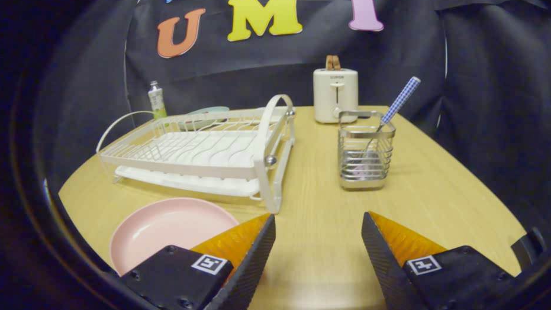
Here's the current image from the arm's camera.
[request] Okay, how far behind point (269, 278) does the basket at pixel (364, 157) sit?
(A) 15 centimeters (B) 9 centimeters
[reply] B
[request] which is deeper point (312, 209) or point (371, 39)
(A) point (312, 209) (B) point (371, 39)
[reply] B
[request] how much further is point (460, 81) than point (297, 273) from the cam
(A) 46 centimeters (B) 31 centimeters (C) 100 centimeters (D) 68 centimeters
[reply] B
[request] Say the depth of point (176, 105).
(A) 88 centimeters (B) 164 centimeters
[reply] A
[request] From where this photo was taken, how far away is point (195, 254)?
(A) 15 centimeters (B) 8 centimeters (C) 4 centimeters (D) 2 centimeters
[reply] B
[request] Please determine how far apart the basket at pixel (364, 157) and point (460, 81) are.
(A) 42 centimeters (B) 146 centimeters (C) 78 centimeters
[reply] C
